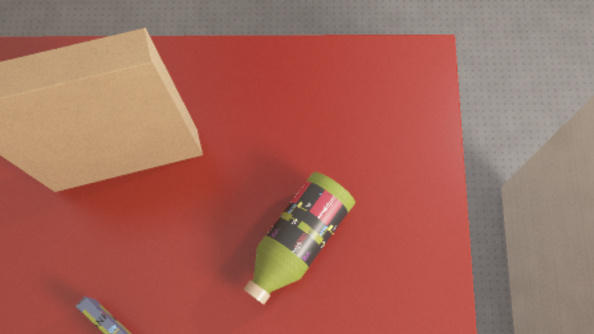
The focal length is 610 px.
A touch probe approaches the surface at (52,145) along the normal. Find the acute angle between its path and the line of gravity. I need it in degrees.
90

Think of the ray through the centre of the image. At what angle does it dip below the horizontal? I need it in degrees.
72

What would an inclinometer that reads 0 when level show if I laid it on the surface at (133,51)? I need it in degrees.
0

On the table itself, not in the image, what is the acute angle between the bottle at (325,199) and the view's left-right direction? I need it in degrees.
54

